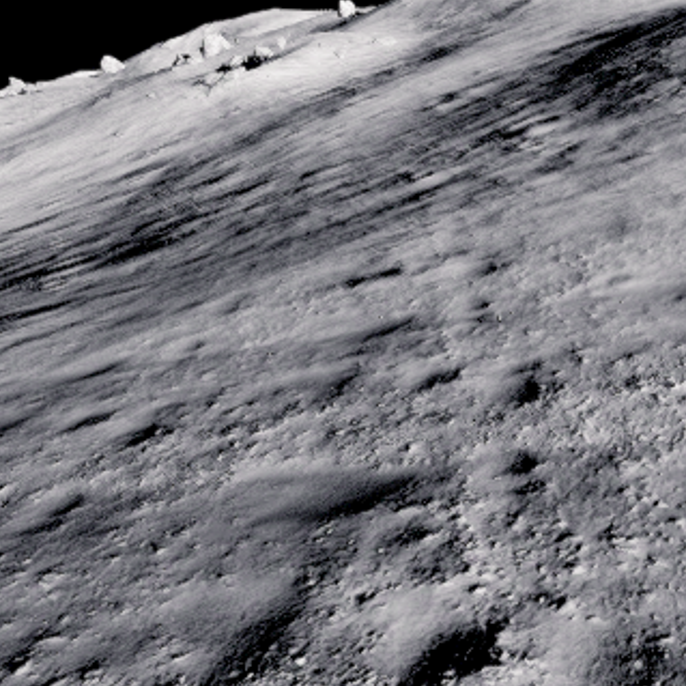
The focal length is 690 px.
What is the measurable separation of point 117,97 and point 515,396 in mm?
45437

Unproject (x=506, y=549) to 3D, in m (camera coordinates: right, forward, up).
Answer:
(1.13, 4.56, -1.43)

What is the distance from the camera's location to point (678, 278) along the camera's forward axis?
894 centimetres

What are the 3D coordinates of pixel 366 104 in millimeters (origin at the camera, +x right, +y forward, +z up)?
(1079, 30796, 10003)

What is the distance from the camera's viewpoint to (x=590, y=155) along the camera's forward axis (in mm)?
15126

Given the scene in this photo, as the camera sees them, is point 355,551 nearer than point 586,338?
Yes

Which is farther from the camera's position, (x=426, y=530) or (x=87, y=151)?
(x=87, y=151)

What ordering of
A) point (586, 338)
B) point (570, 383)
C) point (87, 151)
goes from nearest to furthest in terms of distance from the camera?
point (570, 383) < point (586, 338) < point (87, 151)

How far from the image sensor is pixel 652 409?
6162 mm

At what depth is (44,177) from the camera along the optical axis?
3509cm

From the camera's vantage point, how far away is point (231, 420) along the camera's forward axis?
7470 mm

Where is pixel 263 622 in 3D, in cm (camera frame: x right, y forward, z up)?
(-49, 409, -173)

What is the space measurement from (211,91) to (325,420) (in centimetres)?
3755

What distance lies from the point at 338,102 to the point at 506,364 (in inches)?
1114

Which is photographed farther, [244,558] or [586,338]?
[586,338]

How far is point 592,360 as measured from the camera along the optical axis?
7.27 metres

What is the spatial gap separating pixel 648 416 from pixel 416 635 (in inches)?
133

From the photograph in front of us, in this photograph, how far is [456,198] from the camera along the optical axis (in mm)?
14825

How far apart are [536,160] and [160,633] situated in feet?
46.6

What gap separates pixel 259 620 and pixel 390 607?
0.82m

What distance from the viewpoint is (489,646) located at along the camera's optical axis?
370 centimetres

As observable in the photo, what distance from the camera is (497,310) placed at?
920 centimetres

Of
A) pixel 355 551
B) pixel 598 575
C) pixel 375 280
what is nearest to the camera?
pixel 598 575
